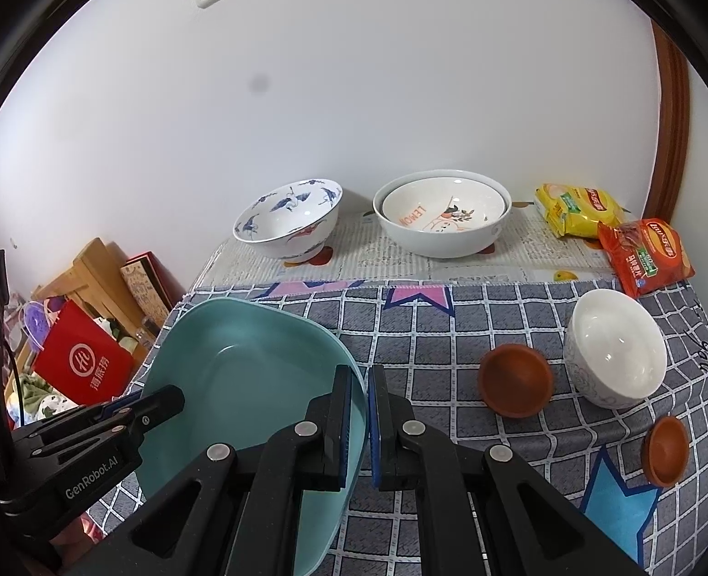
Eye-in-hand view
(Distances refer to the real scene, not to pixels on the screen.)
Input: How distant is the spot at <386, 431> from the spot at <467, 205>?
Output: 423 mm
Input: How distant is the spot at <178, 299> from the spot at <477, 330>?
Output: 830 mm
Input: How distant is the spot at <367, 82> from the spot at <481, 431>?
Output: 480 mm
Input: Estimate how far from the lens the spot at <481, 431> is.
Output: 201 mm
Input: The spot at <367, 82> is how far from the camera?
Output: 358 mm
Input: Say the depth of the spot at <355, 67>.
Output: 342 mm
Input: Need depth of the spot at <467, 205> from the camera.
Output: 418 mm
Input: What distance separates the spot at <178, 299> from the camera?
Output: 757 mm
